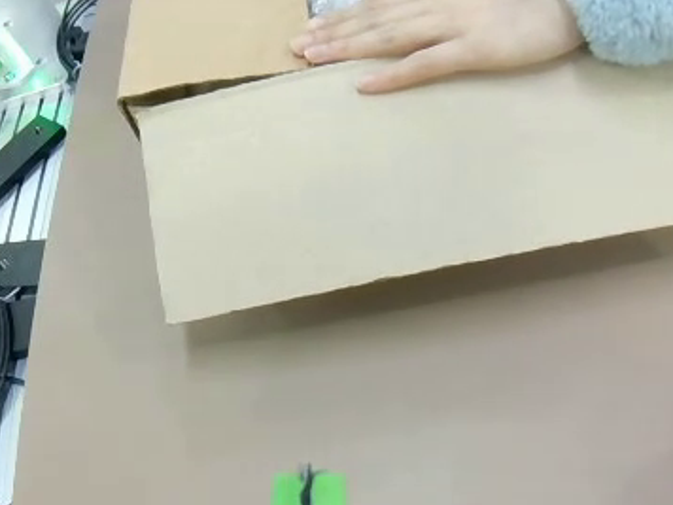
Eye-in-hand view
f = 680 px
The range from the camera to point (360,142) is 357 millimeters.
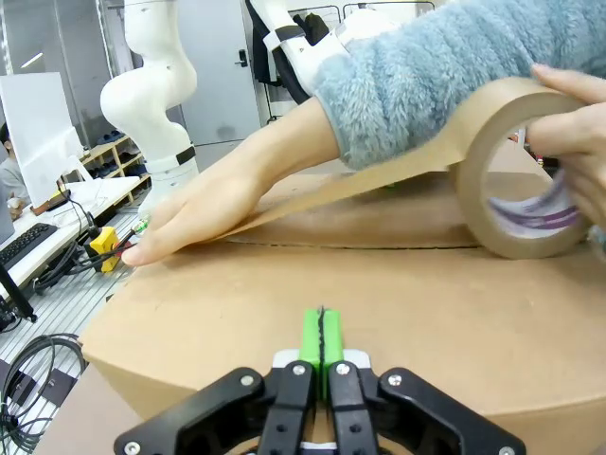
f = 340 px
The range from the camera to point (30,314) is 448 millimeters.
